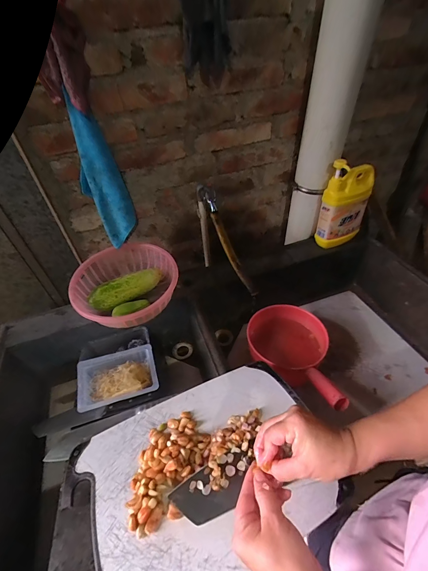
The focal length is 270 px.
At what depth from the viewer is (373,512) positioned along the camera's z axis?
0.349 meters

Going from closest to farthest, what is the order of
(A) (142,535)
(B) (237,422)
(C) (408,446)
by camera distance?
(C) (408,446) < (A) (142,535) < (B) (237,422)

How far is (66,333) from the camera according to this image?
0.691m

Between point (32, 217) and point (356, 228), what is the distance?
101.4cm

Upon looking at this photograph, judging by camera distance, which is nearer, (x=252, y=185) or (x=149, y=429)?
(x=149, y=429)

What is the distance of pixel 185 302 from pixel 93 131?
448 mm

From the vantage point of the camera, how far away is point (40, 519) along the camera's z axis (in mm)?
544

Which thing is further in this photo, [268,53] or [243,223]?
[243,223]

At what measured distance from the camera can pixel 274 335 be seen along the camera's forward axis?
816mm

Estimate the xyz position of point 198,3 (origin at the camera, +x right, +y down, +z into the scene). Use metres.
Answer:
(-0.028, -0.507, 0.495)

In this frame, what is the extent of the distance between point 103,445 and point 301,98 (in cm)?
92.3

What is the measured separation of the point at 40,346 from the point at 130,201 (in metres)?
0.421

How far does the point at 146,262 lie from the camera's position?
2.683 feet

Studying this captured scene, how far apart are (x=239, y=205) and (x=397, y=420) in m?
0.714

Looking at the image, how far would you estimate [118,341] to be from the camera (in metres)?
0.746

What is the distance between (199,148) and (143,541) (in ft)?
2.586

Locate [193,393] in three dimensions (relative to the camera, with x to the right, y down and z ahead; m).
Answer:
(-0.041, 0.218, 0.553)

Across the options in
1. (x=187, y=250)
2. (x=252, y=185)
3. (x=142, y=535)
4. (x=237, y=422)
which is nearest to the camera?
(x=142, y=535)

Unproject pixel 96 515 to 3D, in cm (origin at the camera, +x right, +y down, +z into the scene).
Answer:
(-17.7, 34.7, 41.4)

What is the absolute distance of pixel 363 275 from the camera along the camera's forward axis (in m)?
0.907

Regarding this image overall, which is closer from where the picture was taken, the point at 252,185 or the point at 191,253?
the point at 252,185

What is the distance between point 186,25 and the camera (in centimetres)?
51.6

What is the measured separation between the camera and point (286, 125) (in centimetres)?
75.9
